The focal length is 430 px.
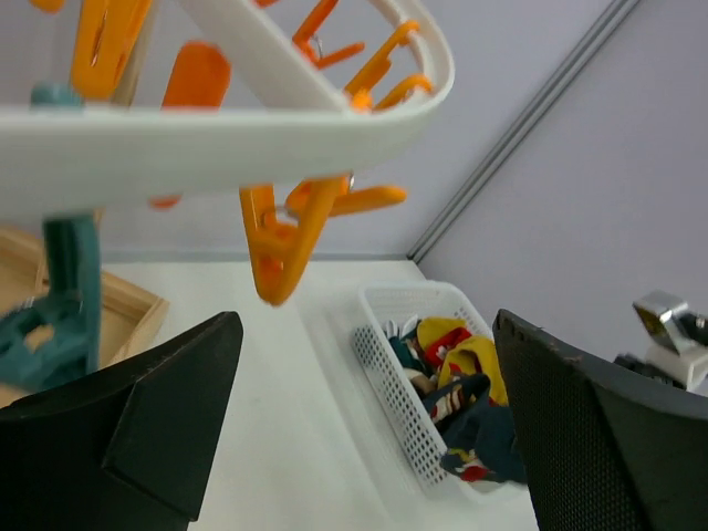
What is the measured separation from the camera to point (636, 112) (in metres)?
0.737

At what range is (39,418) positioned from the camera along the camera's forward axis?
0.061m

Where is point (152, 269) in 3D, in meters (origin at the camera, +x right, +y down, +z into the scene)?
(-0.298, 0.004, 0.618)

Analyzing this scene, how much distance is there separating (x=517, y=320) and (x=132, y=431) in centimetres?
10.6

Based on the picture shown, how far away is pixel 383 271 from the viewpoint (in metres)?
0.933

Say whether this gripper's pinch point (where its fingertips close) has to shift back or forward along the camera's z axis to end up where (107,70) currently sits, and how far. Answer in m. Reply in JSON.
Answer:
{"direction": "forward", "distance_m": 0.073}

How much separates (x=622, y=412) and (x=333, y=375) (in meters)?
0.602

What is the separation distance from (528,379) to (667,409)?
1.96 inches

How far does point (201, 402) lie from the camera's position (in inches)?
4.58

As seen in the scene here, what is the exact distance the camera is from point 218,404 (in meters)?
0.129

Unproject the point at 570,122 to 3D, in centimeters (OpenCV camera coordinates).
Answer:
(40.1, -27.4, 81.6)

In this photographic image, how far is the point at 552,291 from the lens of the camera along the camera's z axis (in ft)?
2.774

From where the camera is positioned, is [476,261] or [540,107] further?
[476,261]

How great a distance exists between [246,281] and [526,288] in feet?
1.828

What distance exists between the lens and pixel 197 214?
64.2 cm

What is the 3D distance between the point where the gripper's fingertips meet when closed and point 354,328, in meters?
0.562

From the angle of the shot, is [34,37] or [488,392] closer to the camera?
[34,37]

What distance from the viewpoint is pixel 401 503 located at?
559 millimetres

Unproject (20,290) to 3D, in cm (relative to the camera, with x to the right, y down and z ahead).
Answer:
(-38.9, 2.8, 49.0)

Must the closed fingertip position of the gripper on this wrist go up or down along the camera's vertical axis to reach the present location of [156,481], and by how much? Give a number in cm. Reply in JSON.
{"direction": "down", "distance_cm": 2.7}

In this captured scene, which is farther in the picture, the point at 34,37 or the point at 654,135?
the point at 654,135

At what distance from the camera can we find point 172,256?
0.663 metres

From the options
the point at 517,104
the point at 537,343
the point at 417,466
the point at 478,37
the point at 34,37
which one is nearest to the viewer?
the point at 537,343

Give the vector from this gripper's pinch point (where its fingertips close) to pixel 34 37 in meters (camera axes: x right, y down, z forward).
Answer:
(-0.299, -0.229, 0.244)

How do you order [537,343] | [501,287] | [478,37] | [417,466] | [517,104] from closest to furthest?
[537,343] → [417,466] → [478,37] → [517,104] → [501,287]

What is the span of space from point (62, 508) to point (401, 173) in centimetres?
78.5

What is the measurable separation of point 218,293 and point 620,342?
2.266 ft
